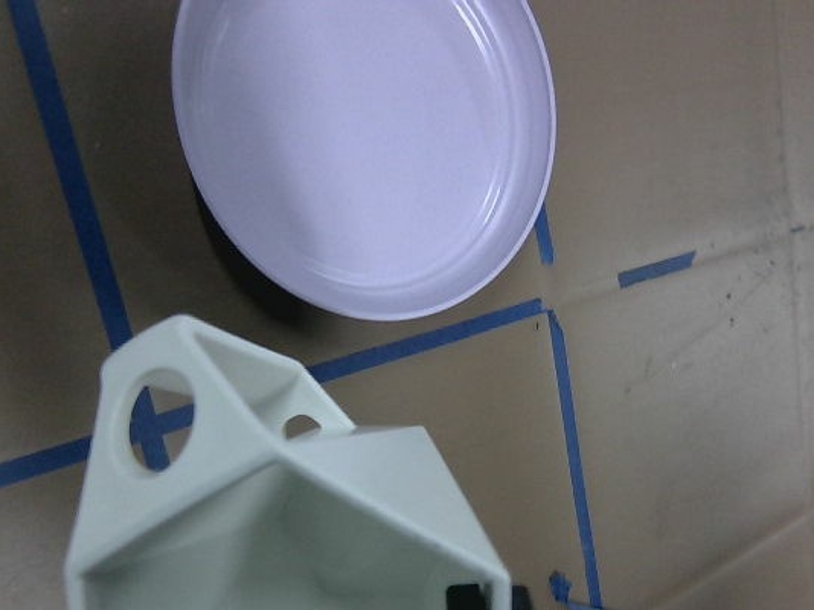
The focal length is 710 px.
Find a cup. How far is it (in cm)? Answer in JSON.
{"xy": [275, 580], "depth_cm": 21.9}
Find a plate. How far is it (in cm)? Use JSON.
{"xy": [362, 145], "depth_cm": 35.3}
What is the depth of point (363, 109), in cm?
35.1
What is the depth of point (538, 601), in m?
0.46
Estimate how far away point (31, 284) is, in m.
0.29
